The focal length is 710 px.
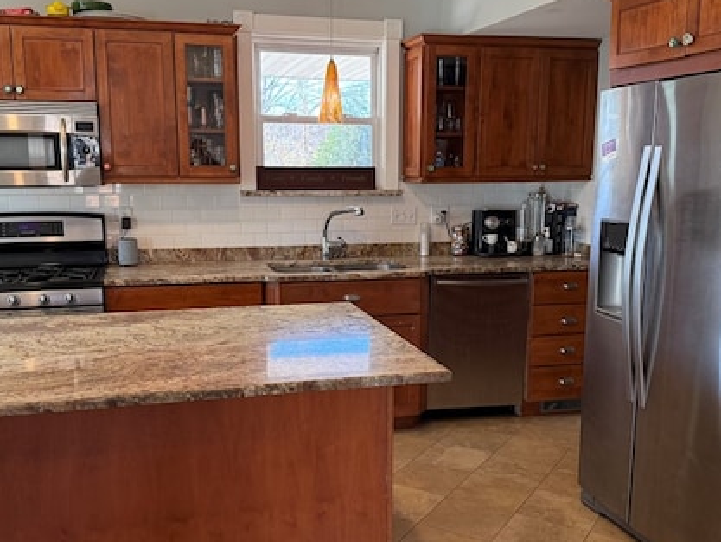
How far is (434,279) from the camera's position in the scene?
4.03m

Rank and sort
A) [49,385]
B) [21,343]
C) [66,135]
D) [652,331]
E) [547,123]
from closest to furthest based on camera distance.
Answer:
[49,385]
[21,343]
[652,331]
[66,135]
[547,123]

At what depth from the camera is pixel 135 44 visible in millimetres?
3753

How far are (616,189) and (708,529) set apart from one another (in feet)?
4.19

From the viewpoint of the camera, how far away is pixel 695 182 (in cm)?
243

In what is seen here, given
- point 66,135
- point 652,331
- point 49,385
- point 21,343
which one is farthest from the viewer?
point 66,135

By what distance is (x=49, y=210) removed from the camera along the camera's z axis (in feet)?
13.2

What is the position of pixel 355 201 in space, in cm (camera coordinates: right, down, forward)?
(-3, -44, 454)

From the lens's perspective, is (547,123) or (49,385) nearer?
(49,385)

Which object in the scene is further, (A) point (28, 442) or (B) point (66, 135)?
(B) point (66, 135)

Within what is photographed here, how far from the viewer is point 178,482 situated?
86.0 inches

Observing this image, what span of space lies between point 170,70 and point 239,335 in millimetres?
2065

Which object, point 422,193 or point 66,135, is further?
point 422,193

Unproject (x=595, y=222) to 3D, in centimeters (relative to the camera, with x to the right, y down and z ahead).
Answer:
(97, -20, 296)

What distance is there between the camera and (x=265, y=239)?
441 centimetres

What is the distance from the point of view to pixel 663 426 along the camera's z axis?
2643 mm

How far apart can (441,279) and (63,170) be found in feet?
6.97

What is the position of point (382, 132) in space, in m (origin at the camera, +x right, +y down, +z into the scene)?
(0.14, -0.87, 4.49)

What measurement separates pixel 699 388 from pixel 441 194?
2452mm

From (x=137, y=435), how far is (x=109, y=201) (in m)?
2.33

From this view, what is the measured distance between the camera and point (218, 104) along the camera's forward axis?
3.97 metres

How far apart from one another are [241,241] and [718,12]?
2827 mm

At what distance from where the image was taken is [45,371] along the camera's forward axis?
1903mm
